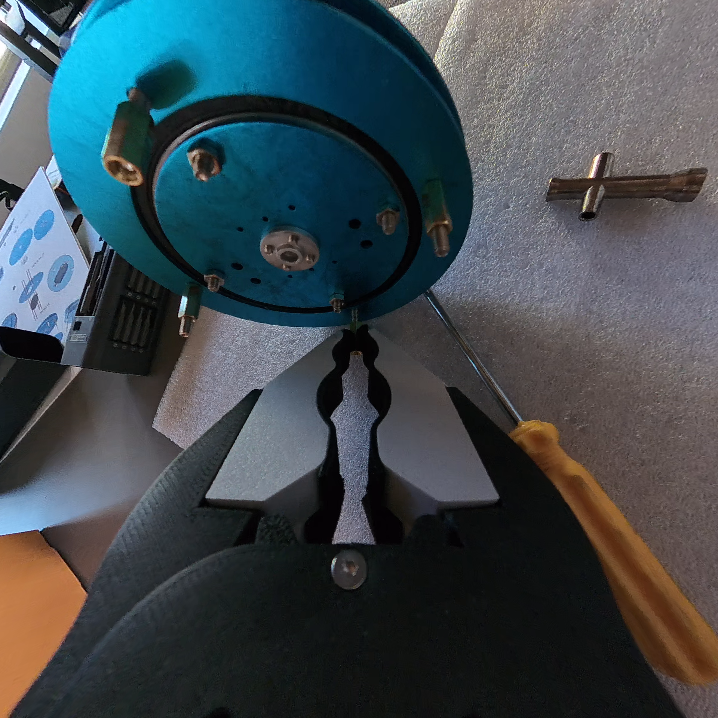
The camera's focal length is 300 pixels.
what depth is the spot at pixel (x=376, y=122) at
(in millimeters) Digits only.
69
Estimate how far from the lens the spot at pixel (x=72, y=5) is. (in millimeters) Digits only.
1282
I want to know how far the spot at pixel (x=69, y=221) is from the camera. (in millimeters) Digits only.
346
